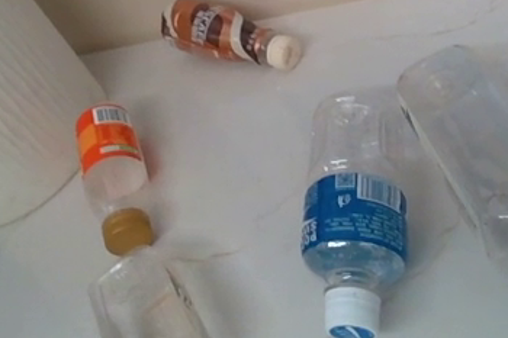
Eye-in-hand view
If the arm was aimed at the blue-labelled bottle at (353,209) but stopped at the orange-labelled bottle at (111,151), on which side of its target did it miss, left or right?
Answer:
left
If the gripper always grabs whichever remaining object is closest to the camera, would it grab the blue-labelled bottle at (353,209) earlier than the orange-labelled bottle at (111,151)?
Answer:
yes
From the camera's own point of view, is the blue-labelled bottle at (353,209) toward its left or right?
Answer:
right
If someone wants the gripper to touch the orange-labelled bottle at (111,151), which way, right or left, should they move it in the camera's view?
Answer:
left
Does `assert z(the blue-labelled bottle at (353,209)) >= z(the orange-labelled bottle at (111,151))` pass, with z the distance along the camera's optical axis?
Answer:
no
